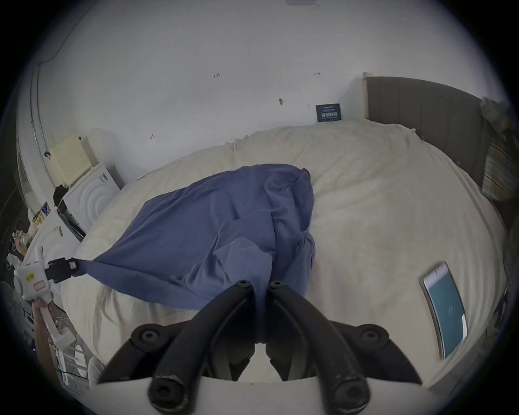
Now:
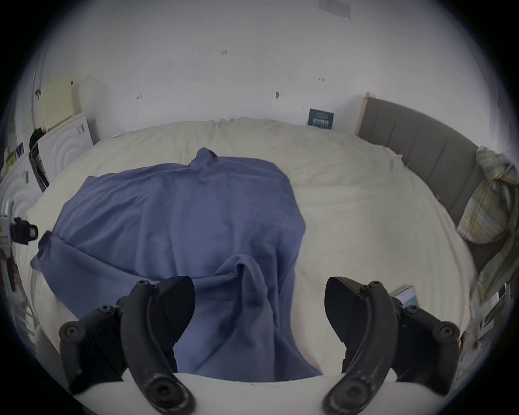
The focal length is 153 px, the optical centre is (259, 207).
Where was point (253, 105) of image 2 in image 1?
[261, 117]
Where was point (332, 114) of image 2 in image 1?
[337, 105]
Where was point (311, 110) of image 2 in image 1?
[317, 107]
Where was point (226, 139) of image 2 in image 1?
[247, 159]
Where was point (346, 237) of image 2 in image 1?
[376, 230]
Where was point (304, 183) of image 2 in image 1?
[330, 187]
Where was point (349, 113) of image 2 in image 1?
[353, 98]
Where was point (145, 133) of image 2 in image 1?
[168, 169]
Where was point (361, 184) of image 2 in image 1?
[383, 173]
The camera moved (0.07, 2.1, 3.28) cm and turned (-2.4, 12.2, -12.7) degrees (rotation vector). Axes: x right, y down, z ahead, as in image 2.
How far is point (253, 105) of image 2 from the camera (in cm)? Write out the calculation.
Match in image 1: (261, 117)
Lens distortion: too large to triangulate
Depth ~ 82.5 cm
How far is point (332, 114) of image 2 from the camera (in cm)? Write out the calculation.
Match in image 1: (337, 105)
Lens distortion: too large to triangulate
Depth ~ 84.0 cm
